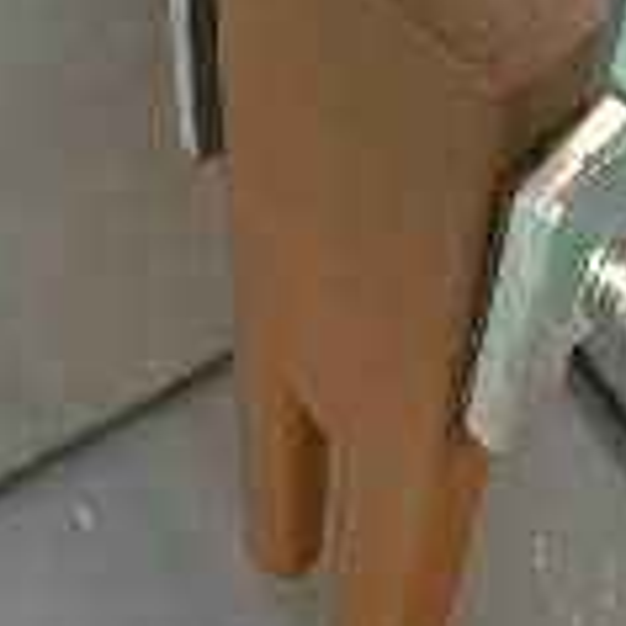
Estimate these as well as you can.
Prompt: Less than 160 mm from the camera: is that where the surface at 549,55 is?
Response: Yes.

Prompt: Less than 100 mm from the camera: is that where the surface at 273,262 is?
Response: No.

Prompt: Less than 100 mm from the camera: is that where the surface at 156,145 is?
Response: No.

